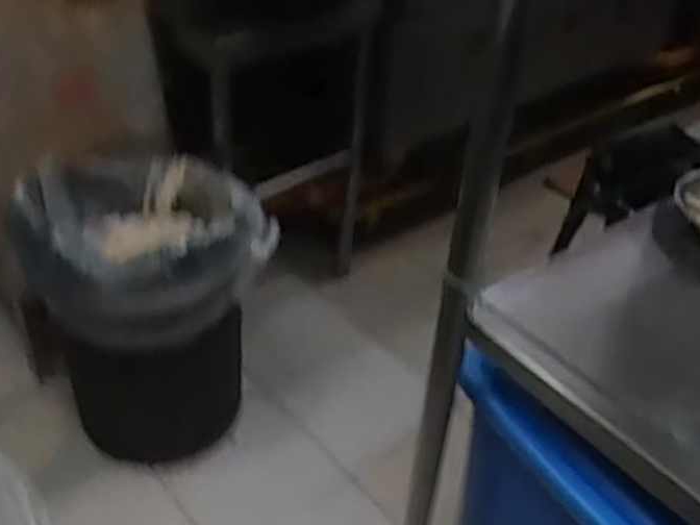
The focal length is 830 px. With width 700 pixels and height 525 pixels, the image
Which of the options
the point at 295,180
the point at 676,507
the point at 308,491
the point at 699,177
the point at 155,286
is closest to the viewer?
the point at 676,507

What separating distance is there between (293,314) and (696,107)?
1.14m

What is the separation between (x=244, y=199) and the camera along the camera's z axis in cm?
142.9

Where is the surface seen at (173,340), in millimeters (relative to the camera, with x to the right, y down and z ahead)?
(-322, 142, 1513)

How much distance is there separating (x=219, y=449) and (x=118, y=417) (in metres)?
0.21

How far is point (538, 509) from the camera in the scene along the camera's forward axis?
0.96 meters

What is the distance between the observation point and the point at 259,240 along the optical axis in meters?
1.46

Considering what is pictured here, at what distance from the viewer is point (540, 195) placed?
2.24 meters

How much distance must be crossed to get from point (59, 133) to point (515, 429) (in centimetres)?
97.0

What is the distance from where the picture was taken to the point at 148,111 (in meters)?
1.63

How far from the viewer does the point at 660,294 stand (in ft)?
3.12

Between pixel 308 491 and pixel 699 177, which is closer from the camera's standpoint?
pixel 699 177

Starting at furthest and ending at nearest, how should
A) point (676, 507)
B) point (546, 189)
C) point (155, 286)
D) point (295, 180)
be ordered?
point (546, 189) > point (295, 180) > point (155, 286) > point (676, 507)

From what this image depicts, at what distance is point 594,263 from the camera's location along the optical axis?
3.072 feet

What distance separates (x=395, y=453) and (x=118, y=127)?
83.8cm

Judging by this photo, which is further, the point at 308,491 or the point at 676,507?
the point at 308,491

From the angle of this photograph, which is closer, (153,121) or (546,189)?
(153,121)

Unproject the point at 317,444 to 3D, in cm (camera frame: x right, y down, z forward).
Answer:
(-6.3, 34.7, 157.8)

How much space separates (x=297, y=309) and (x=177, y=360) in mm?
287

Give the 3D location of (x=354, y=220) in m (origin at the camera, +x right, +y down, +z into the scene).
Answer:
(0.012, -0.107, 2.095)

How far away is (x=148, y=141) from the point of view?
166.2cm

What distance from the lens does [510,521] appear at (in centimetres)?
103.9

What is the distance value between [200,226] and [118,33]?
38.1 centimetres
